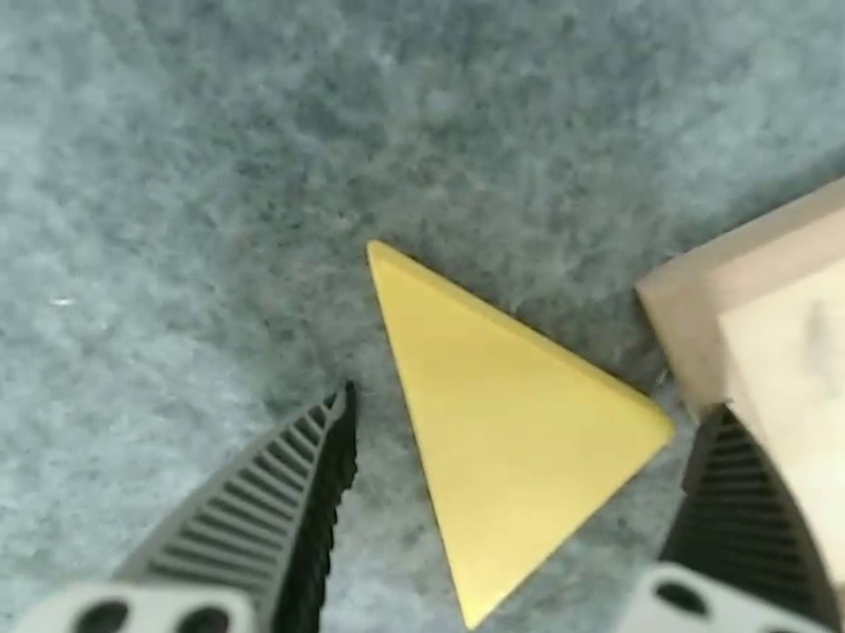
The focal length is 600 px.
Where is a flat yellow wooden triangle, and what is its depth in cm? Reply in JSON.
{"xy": [508, 423], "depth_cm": 11.9}
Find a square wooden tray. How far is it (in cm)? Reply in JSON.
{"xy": [747, 285], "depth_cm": 10.7}
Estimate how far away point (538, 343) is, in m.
0.117
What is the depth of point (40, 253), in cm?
11.2
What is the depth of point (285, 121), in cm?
10.3
